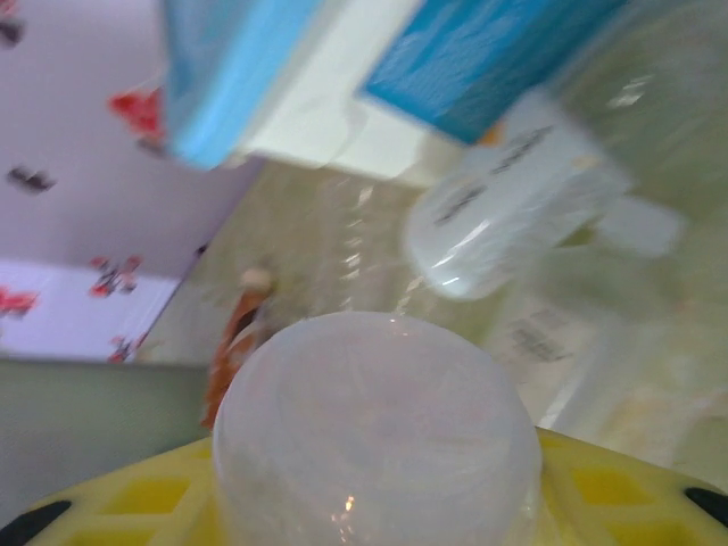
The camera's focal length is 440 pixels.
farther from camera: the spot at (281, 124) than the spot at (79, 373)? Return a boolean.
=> false
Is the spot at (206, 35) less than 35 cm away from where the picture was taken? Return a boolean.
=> true
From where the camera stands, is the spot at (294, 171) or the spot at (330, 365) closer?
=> spot at (330, 365)
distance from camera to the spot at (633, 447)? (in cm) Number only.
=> 20.5
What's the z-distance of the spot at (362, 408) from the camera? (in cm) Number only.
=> 7.0
